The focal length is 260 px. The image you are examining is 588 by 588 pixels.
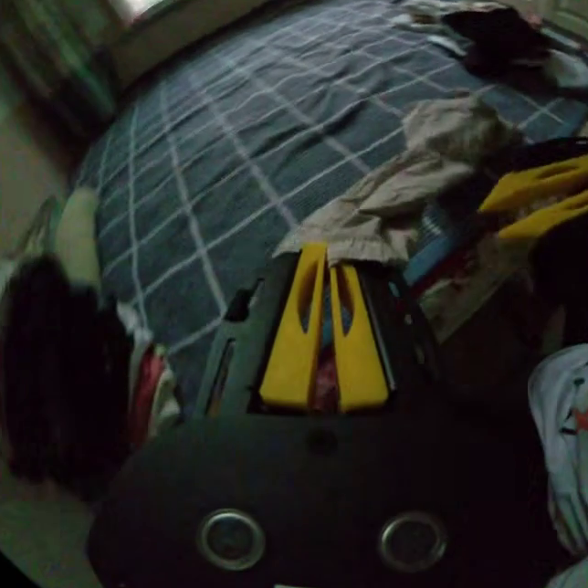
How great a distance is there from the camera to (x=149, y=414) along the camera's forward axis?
0.44m

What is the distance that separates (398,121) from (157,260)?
738 mm

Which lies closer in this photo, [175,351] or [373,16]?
[175,351]

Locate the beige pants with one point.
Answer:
[405,183]

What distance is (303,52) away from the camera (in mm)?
822

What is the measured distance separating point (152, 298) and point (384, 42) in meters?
1.27

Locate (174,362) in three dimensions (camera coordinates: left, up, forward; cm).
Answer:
(24.7, -14.6, 50.6)

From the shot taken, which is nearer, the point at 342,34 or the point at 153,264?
the point at 153,264

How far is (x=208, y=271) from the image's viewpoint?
0.55 meters

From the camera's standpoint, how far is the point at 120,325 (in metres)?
0.48

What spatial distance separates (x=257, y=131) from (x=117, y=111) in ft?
5.25

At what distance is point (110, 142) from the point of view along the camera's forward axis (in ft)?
3.68

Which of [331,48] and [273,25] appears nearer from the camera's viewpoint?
[331,48]

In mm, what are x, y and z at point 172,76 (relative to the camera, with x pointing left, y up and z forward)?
(888, 1387, 1215)

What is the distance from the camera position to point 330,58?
74.1 cm

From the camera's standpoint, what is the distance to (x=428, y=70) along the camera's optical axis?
0.57m

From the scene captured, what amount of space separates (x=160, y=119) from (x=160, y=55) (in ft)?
3.54

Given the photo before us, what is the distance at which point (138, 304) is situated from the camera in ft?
1.96
